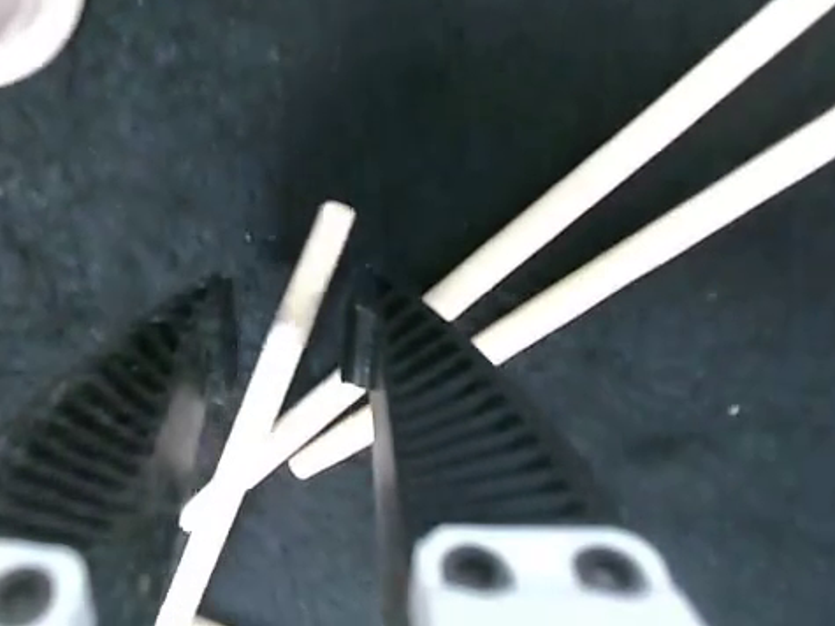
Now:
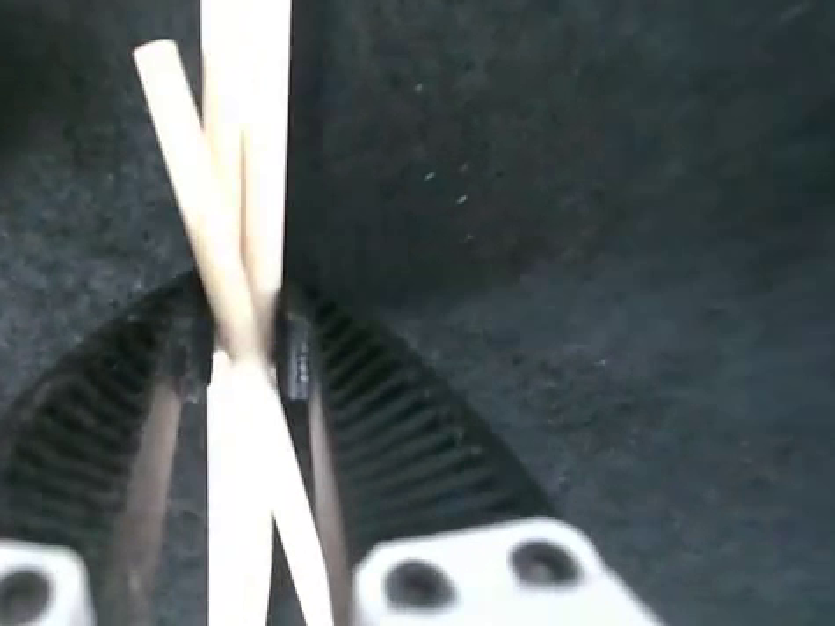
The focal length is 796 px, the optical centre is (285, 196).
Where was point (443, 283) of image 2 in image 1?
[601, 58]
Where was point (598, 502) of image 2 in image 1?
[751, 328]
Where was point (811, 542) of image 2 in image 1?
out of view
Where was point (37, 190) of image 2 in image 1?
out of view
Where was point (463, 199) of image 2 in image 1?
out of view
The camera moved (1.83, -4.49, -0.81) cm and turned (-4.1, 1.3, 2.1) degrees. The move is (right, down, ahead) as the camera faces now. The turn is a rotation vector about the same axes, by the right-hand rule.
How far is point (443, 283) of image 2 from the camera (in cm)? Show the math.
Same point in image 1: (601, 58)
Lens distortion: small
Without the rotation = (601, 58) rotated by (4.1, -1.3, -2.1) degrees = (579, -11)
Shift in y = -11 - 283 = -294 px
Pixels from centre = -11 - 196 = -207 px
Depth = (focal length * move down - pixels from centre * move ahead) / shift = (796 * (-4.49) - (-207) * (-0.81)) / (-294) = (-3574.04 - 167.67) / (-294) = -3741.71 / (-294) = 12.7 cm
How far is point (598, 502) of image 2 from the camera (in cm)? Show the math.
Same point in image 1: (751, 328)
Lens distortion: small
Without the rotation = (751, 328) rotated by (4.1, -1.3, -2.1) degrees = (727, 252)
Shift in y = 252 - 502 = -250 px
Pixels from centre = 252 - 196 = 56 px
Depth = (focal length * move down - pixels from centre * move ahead) / shift = (796 * (-4.49) - 56 * (-0.81)) / (-250) = (-3574.04 - (-45.36)) / (-250) = -3528.68 / (-250) = 14.1 cm
